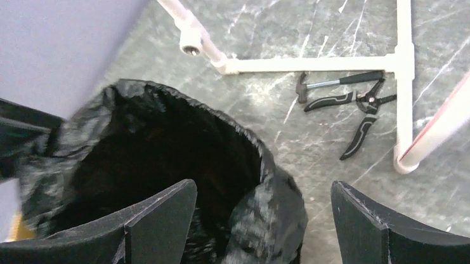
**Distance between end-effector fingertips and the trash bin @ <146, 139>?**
roughly 22.4 cm

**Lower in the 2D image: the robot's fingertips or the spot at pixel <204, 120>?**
the robot's fingertips

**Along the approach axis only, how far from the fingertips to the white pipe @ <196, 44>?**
roughly 35.6 cm

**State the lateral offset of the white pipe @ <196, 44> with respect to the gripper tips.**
left: 12.6 cm

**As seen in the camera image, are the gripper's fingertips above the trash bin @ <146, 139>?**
no

